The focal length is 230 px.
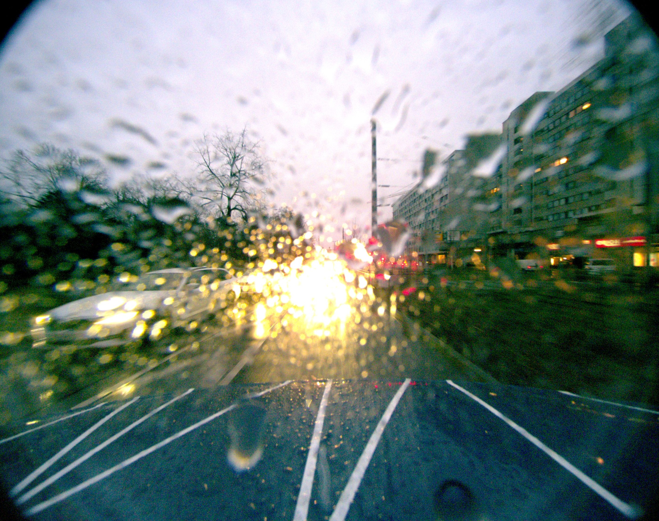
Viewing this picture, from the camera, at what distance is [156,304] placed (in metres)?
4.82

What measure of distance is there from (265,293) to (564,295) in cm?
1425

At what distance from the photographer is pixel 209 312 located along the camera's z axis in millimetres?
6467

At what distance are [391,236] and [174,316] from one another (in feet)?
176

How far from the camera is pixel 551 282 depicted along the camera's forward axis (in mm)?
17343

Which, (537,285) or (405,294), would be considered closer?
(405,294)

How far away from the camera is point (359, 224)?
2994cm

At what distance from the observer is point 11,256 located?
18.4m

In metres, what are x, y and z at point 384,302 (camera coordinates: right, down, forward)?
(2.03, 1.49, 8.86)

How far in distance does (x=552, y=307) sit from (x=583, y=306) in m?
1.38

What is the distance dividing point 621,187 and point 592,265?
23074 mm

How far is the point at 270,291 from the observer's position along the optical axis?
37.8ft

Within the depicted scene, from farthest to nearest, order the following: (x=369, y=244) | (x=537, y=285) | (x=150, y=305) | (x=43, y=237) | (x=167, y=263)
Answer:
(x=167, y=263)
(x=43, y=237)
(x=537, y=285)
(x=369, y=244)
(x=150, y=305)

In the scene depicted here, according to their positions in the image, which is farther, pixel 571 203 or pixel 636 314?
pixel 571 203

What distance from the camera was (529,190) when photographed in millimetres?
53837

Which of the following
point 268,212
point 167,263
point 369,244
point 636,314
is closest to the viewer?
point 636,314

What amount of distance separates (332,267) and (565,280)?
17785 mm

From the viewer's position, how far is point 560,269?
127 ft

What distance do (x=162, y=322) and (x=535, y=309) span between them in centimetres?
1110

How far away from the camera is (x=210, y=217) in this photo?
27.4 metres

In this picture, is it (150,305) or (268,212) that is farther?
(268,212)

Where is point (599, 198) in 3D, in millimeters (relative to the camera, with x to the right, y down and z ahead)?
(46656, -11203, 40126)

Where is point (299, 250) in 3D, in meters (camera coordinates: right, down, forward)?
(-8.04, -3.20, 59.96)
